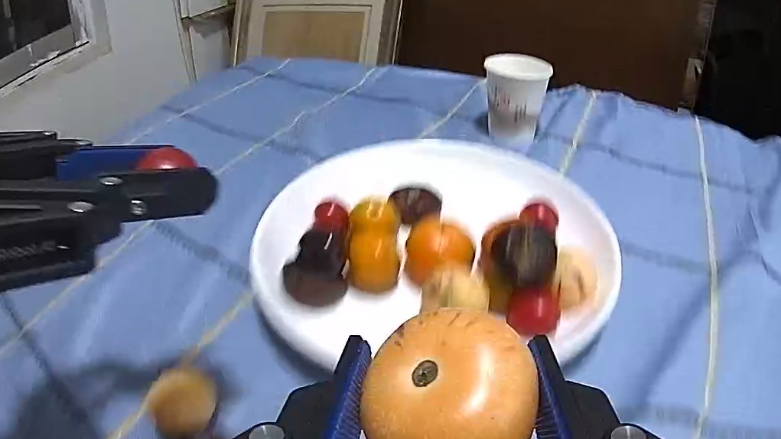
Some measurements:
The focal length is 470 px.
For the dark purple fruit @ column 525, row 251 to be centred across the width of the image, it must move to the left.
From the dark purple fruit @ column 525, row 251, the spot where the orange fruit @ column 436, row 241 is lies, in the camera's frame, 5 centimetres left, 1 centimetre up and 3 centimetres forward.
